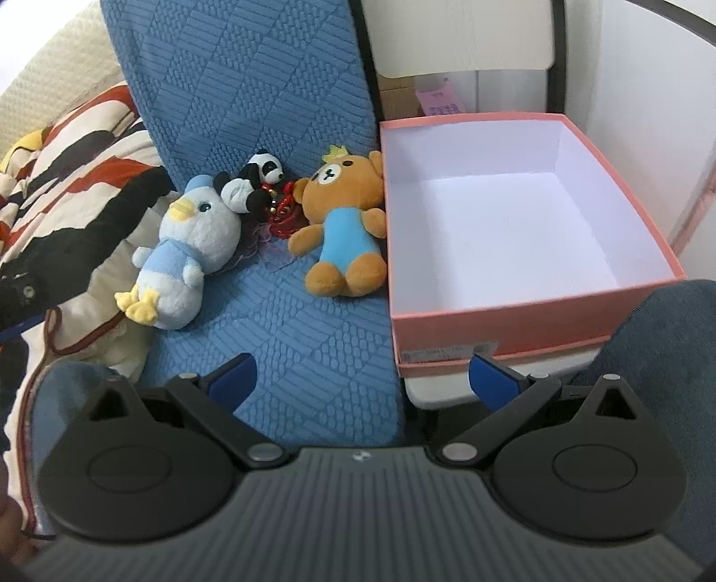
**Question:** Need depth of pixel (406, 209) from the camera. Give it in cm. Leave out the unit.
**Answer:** 48.1

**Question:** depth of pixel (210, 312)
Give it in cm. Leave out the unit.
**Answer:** 43.3

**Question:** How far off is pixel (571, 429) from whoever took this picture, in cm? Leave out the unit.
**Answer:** 5.5

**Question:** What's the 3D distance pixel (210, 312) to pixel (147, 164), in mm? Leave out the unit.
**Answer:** 307

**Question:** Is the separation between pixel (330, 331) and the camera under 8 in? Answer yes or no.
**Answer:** no

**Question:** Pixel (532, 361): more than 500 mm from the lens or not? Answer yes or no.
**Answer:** no

